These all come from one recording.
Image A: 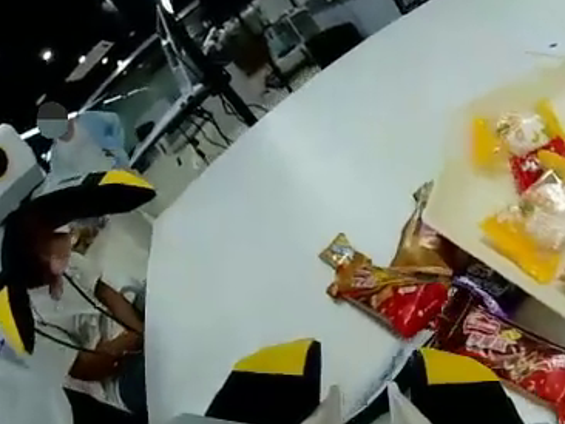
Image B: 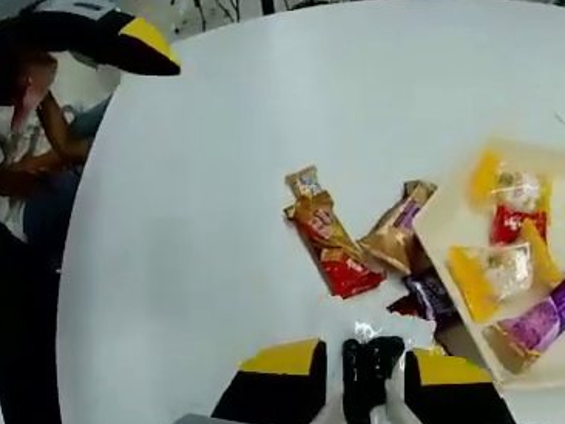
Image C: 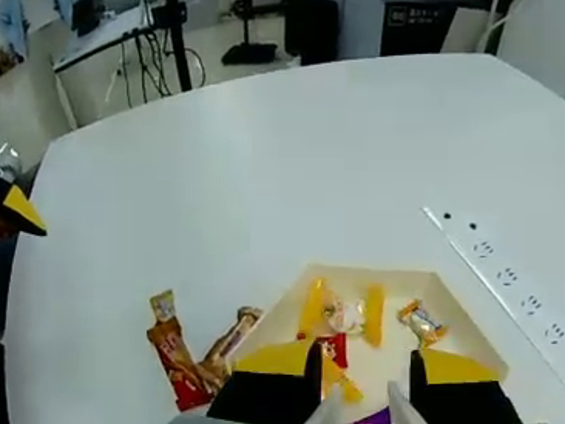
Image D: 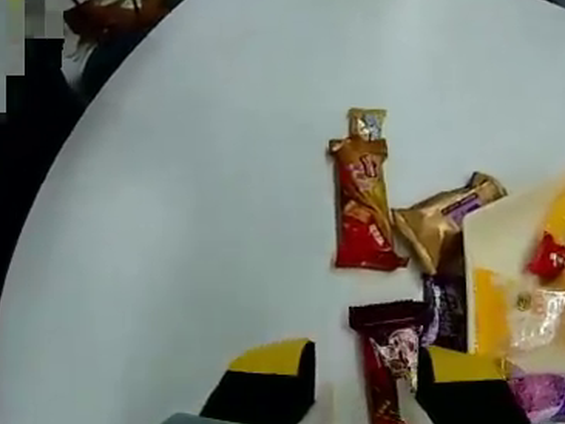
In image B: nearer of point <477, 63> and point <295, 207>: Point <295, 207>.
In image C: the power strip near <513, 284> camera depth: 27.5 centimeters.
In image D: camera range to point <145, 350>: 15.9 centimeters.
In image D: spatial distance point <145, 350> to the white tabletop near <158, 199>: 9.5 centimeters.
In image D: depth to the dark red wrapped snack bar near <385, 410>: 12.4 centimeters.
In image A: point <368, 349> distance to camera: 17.9 centimeters.
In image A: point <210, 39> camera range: 385.2 centimeters.
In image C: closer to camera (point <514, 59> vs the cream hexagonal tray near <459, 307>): The cream hexagonal tray near <459, 307>.
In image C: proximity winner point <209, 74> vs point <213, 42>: Point <209, 74>.
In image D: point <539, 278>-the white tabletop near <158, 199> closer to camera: Point <539, 278>.
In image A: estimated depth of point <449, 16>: 47.5 centimeters.
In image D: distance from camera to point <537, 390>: 10.4 centimeters.
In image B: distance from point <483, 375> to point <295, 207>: 19.2 centimeters.
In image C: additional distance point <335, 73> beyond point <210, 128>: 12.1 centimeters.
